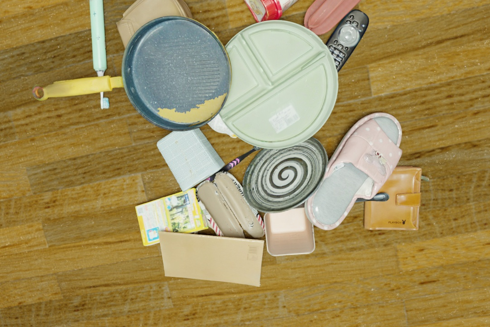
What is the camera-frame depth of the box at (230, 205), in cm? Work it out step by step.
Edge pixels: (217, 172), (258, 237)
Physical size parallel to the image plane ~ 15.7 cm
Apparent size = sqrt((258 - 217)**2 + (237 - 172)**2) = 77 px
Focal length ~ 420 px
Depth = focal length * physical size / apparent size = 420 * 15.7 / 77 = 85.6 cm
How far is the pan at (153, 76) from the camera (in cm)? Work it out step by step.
Edge pixels: (35, 86), (202, 125)
Physical size parallel to the image plane ~ 30.5 cm
Apparent size = sqrt((202 - 35)**2 + (125 - 86)**2) = 171 px
Depth = focal length * physical size / apparent size = 420 * 30.5 / 171 = 74.9 cm
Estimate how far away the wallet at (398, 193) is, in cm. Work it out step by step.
Edge pixels: (398, 166), (398, 230)
Physical size parallel to the image plane ~ 12.9 cm
Apparent size = 230 - 166 = 64 px
Depth = focal length * physical size / apparent size = 420 * 12.9 / 64 = 84.7 cm
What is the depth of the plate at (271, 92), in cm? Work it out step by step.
Edge pixels: (278, 20), (278, 148)
Physical size parallel to the image plane ~ 22.9 cm
Apparent size = 148 - 20 = 128 px
Depth = focal length * physical size / apparent size = 420 * 22.9 / 128 = 75.1 cm
